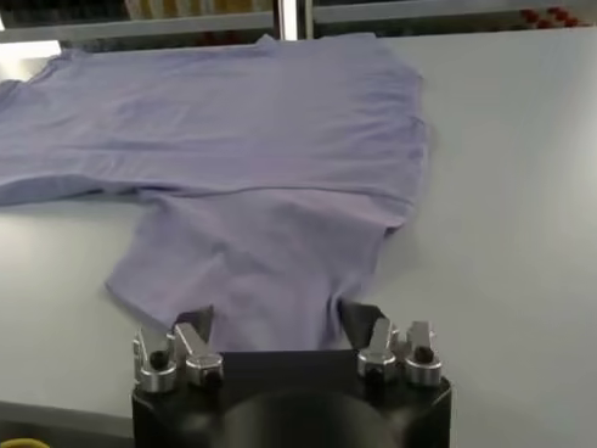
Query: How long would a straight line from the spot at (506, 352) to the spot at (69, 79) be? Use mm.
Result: 572 mm
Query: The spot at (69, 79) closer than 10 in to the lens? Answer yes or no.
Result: no
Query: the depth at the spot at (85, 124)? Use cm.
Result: 41.8 cm
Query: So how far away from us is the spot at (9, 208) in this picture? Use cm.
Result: 31.9 cm
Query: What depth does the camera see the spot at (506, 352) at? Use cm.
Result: 21.3 cm
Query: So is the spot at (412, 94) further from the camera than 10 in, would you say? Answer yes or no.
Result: yes
